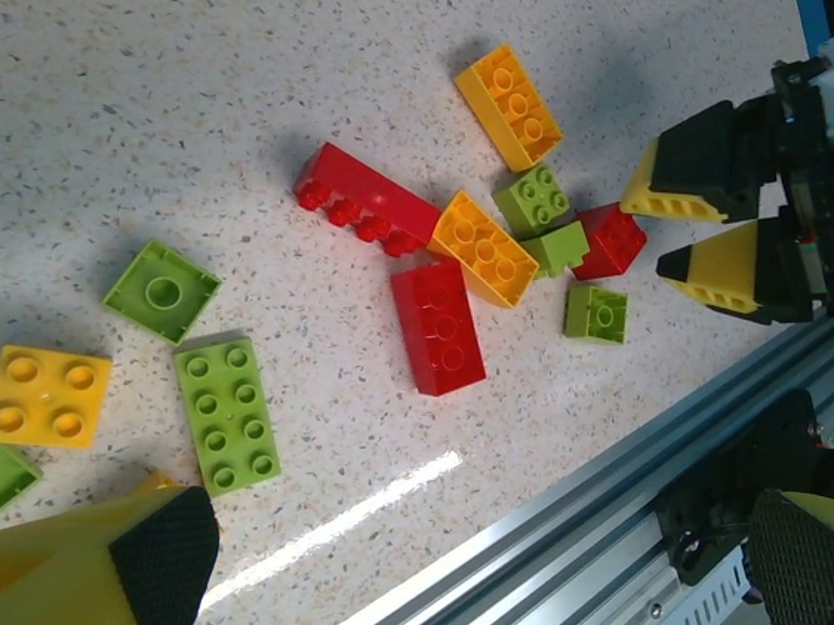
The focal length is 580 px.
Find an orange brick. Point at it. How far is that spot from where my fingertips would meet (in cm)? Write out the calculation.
Where the fingertips would meet: at (481, 519), depth ≈ 9.3 cm
Orange brick: at (507, 107), depth ≈ 32.2 cm
Forward = object depth - fingertip depth = 32.2 - 9.3 = 22.9 cm
Right of the fingertips ≈ 1.7 cm
Down from the fingertips ≈ -14.6 cm
Straight-line distance = √(forward² + right² + down²) = √(22.9² + 1.7² + (-14.6)²) = 27.2 cm
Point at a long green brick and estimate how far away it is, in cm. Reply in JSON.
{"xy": [227, 412], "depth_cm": 24.7}
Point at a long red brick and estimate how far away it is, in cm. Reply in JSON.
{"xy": [365, 199], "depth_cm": 26.3}
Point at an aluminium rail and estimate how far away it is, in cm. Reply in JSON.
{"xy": [624, 488], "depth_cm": 38.5}
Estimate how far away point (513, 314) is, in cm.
34.1
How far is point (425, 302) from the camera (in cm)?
28.6
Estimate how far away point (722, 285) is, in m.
0.327
